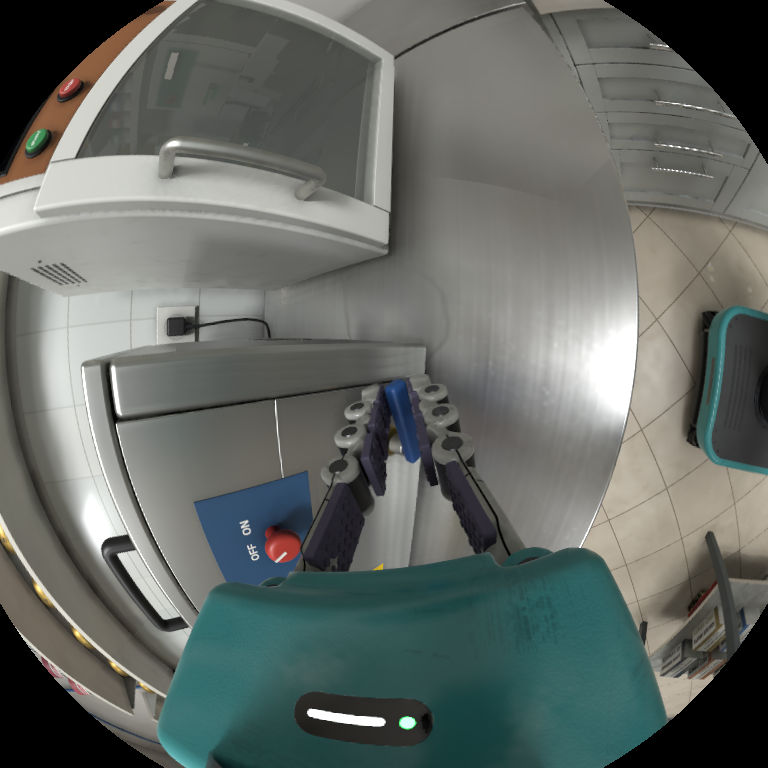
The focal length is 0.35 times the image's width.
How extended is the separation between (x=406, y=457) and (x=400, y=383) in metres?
0.056

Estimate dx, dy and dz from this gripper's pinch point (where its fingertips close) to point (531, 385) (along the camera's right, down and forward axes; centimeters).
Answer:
(10.2, -1.4, 3.1)

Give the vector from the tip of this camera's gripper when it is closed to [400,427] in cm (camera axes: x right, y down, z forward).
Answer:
(0.2, 1.2, 1.4)

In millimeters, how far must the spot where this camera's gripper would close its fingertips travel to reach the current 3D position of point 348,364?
49

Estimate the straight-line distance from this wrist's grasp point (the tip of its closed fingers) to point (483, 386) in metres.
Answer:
0.096

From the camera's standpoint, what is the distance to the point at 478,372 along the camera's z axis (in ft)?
0.692

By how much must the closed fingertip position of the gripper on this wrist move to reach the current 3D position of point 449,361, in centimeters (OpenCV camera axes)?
(4.9, -3.5, 8.1)

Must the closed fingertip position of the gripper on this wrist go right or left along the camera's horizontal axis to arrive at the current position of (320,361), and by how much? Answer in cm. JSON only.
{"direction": "left", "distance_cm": 4.7}

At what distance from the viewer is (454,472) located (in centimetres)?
7.7

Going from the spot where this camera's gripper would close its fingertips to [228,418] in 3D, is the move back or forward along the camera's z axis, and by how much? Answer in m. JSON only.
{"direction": "back", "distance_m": 0.027}

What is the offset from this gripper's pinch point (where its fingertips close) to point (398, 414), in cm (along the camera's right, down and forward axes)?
(0.0, 0.3, 0.9)

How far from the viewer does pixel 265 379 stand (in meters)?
0.135

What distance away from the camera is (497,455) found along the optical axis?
204 mm

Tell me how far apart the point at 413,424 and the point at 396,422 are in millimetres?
12

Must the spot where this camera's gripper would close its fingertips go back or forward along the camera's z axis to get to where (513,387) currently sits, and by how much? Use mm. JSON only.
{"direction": "forward", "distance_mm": 41}

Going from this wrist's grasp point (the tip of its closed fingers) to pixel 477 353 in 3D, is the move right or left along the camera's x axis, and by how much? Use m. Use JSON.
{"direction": "right", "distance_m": 0.068}

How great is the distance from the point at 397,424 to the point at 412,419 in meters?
0.010

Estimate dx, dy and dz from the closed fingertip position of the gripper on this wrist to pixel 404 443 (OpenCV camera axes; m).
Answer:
(0.005, 0.024, 0.020)

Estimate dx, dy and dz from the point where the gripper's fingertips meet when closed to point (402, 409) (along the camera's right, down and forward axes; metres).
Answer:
(0.002, 0.000, 0.008)

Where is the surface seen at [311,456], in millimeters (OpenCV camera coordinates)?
(-47, 47, 163)
